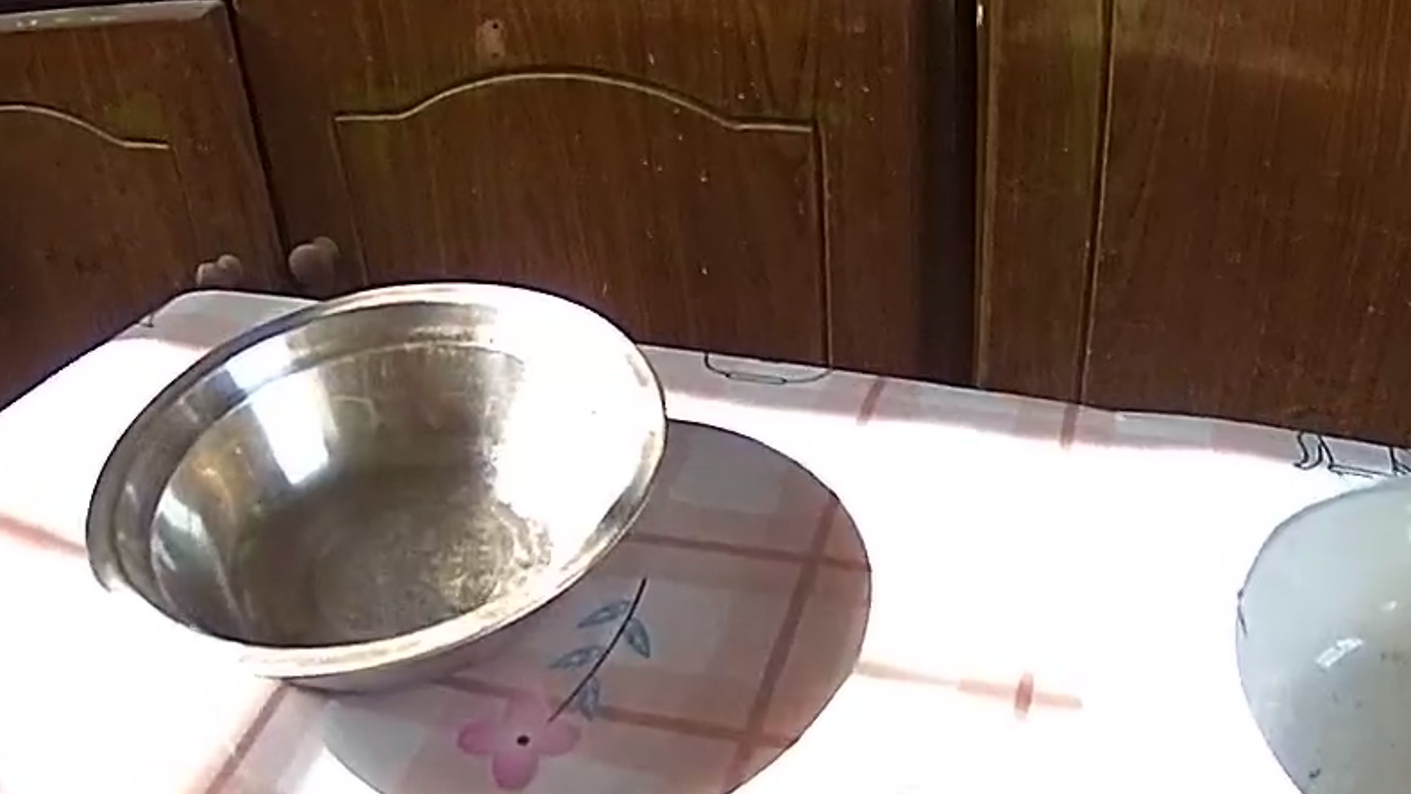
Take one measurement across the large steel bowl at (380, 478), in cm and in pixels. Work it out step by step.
Real size ≈ 15.6 cm
Edge pixels: (174, 621), (607, 322)
Size in pixels = √((607 − 174)² + (621 − 322)²) = 526 px
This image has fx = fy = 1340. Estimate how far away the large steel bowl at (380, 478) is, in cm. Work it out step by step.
Depth = focal length × real size ÷ size in pixels = 1340 × 15.6 ÷ 526 = 39.7 cm
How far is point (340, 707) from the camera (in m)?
0.365
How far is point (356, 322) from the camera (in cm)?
42.5
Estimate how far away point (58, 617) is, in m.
0.399
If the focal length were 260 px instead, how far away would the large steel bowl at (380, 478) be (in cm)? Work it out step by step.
Depth = focal length × real size ÷ size in pixels = 260 × 15.6 ÷ 526 = 7.7 cm
